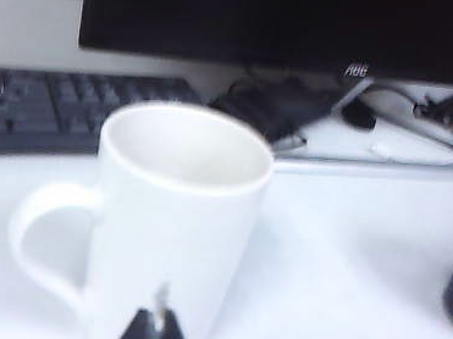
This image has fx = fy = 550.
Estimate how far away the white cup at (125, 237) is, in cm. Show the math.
True size ≈ 13.0 cm
Edge pixels: (85, 332), (183, 105)
Apparent size = sqrt((183 - 85)^2 + (332 - 105)^2) = 247 px
Depth = focal length * true size / apparent size = 550 * 13.0 / 247 = 28.9 cm
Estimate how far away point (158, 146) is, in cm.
30.6
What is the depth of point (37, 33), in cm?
62.4
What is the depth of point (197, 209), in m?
0.237
